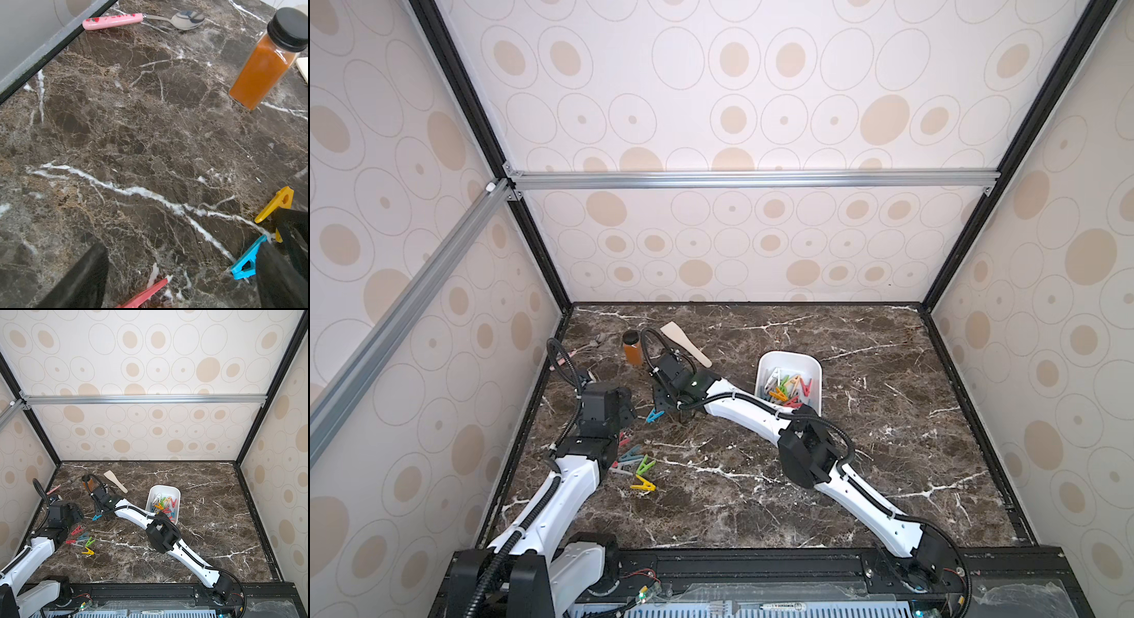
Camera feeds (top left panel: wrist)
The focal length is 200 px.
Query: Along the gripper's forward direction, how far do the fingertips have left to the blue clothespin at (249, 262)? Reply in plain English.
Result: 6.4 cm forward.
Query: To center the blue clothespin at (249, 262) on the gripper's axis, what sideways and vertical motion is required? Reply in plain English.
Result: Move the gripper 6.8 cm right and 10.2 cm down.
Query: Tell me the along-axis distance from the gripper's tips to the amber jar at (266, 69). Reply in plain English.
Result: Roughly 16.4 cm ahead of the tips.
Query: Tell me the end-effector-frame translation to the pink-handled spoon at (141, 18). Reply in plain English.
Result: 5.5 cm left, 10.1 cm up and 26.9 cm forward to reach the pink-handled spoon at (141, 18).
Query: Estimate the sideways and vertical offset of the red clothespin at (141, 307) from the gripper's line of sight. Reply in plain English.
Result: Go 3.3 cm left and 10.9 cm down.
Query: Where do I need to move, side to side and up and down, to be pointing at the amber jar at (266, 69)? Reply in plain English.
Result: Shift it 9.2 cm right and 5.3 cm up.
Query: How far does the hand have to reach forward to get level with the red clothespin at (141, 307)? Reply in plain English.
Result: 3.1 cm or so.
